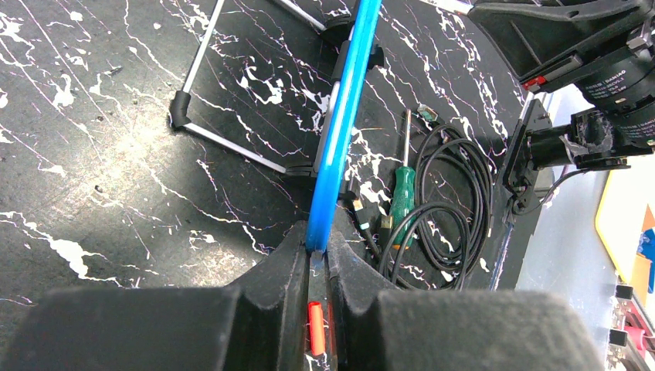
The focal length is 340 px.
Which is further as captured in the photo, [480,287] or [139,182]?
[480,287]

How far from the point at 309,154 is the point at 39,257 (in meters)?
0.207

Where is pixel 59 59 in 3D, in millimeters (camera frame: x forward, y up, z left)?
(210, 83, 167)

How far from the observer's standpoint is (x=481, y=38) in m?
0.505

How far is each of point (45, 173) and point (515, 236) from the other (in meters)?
0.562

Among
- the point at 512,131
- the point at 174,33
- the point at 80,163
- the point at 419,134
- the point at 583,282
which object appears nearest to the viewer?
the point at 80,163

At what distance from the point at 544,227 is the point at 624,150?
0.181m

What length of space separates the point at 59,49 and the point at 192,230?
0.145m

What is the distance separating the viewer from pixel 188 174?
0.815 feet

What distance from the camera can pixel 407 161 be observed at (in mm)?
383

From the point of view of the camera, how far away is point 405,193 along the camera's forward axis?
13.77 inches

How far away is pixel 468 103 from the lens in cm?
46.6

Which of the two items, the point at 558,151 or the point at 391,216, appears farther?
the point at 558,151

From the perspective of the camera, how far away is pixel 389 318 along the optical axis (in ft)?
0.105

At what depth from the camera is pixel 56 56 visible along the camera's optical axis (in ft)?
0.687

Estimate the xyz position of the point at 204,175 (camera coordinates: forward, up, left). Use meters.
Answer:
(0.255, 0.010, 0.089)

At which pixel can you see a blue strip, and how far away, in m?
[344,116], 0.094 m

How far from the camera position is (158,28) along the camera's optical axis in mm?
245
